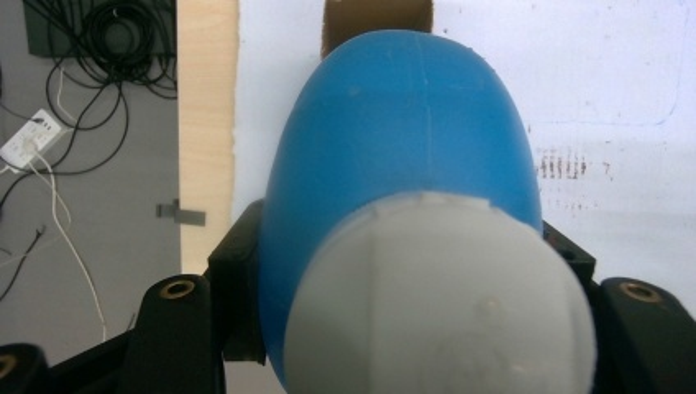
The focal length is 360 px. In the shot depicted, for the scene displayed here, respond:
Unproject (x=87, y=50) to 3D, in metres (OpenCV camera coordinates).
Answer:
(-0.798, -0.452, 1.081)

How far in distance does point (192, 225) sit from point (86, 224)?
92.9 cm

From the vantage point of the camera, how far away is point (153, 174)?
1161 millimetres

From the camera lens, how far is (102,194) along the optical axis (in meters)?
1.172

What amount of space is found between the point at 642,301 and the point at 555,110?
48.8cm

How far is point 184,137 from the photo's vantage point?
506mm

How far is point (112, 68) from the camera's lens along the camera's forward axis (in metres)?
1.094

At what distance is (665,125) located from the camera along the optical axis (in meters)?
0.488

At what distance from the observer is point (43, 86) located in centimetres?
112.0

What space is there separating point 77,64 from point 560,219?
1.372m

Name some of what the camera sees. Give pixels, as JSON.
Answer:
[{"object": "bottle", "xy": [402, 123]}, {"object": "white cap", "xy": [444, 302]}]

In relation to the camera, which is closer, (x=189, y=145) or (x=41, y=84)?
(x=189, y=145)

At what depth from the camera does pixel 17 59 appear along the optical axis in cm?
111.0

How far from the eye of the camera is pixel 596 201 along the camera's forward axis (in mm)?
501

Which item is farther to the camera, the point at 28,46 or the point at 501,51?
the point at 28,46

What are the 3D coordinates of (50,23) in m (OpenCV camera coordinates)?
(-0.903, -0.526, 1.072)

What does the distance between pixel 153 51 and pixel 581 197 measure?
1185 mm

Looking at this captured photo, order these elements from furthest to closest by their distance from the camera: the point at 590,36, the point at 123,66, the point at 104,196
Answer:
1. the point at 104,196
2. the point at 123,66
3. the point at 590,36
